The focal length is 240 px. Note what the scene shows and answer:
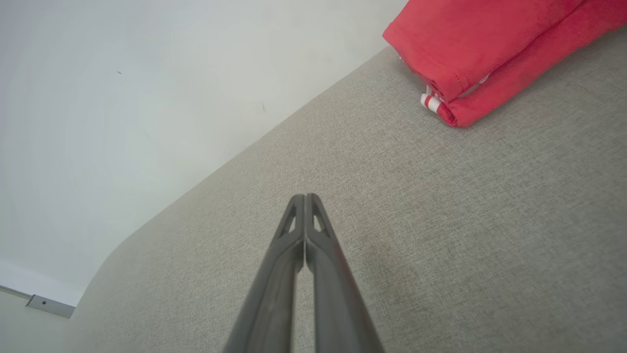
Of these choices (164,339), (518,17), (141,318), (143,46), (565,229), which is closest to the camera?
(565,229)

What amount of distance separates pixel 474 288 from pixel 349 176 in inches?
5.06

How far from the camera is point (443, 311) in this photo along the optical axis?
128mm

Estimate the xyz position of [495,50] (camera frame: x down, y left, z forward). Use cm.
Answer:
(-9.9, -12.5, 16.0)

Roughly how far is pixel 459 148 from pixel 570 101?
73 mm

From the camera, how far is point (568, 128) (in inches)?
5.59

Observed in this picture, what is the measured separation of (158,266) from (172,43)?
17.18 inches

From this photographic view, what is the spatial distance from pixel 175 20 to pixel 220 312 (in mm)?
535

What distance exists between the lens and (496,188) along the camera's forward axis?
0.147 m

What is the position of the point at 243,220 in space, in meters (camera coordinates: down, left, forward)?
(0.030, 0.082, 0.277)

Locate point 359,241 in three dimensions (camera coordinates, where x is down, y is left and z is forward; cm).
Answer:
(3.5, -3.4, 17.8)

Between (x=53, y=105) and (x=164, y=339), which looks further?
(x=53, y=105)

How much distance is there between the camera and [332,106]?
339mm

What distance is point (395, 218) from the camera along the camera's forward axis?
173mm

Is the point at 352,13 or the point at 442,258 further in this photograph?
the point at 352,13

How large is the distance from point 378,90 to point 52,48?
2.139 ft

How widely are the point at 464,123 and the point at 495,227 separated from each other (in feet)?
0.267

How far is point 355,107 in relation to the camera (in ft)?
0.957

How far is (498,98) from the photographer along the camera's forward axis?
6.53 inches

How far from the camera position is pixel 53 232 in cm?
73.4

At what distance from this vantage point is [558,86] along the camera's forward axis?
16.1 cm

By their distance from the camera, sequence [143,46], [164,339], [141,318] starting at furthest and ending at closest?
[143,46], [141,318], [164,339]
